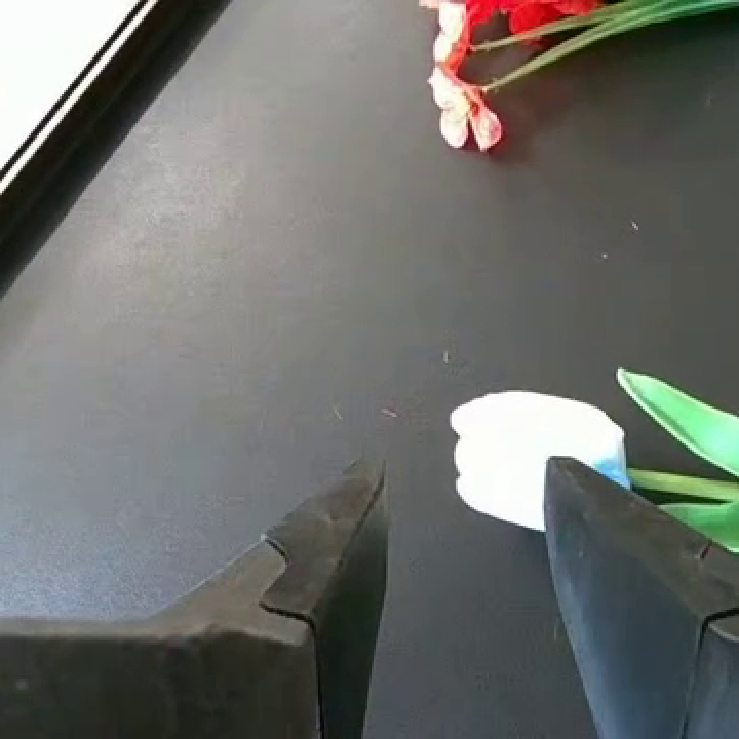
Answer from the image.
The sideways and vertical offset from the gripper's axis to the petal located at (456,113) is 0.5 centimeters to the right and 6.3 centimeters up.
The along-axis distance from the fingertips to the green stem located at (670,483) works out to 5.8 centimeters.
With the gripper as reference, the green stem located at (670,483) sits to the right.
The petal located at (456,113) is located 18.0 centimeters from the end effector's fingertips.
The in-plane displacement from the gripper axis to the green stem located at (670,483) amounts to 5.7 centimeters to the right and 3.1 centimeters down.
